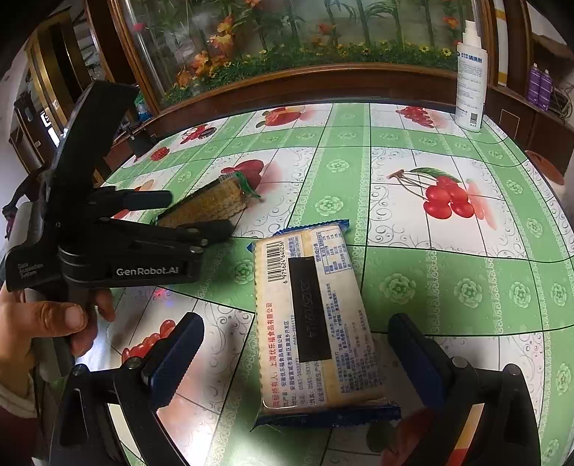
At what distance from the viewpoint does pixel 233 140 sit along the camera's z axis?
1.055ft

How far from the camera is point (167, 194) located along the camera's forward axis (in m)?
0.206

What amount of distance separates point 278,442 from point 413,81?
1119 millimetres

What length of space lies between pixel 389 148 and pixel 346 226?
0.126m

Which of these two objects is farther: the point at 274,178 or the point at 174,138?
the point at 174,138

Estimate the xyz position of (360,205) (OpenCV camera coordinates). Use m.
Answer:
(0.057, -0.022, 0.172)

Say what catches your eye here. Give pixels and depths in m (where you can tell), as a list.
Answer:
- white spray bottle (469, 90)
- flower display (288, 38)
- blue-edged cracker pack (311, 316): 0.104 m

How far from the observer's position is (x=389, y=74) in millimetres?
719

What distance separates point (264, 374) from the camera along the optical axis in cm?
8.9

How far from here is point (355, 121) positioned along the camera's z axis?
10.87 inches

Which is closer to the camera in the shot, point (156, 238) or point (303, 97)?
point (156, 238)

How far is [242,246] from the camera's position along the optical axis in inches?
6.79

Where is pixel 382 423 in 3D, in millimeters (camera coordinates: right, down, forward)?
(45, 91, 73)

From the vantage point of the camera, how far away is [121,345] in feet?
0.438

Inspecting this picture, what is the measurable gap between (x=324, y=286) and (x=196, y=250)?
0.070 metres

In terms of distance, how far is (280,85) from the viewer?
0.887 m

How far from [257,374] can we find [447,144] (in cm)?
29.9

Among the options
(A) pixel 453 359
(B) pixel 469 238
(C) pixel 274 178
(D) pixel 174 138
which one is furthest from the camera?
(D) pixel 174 138
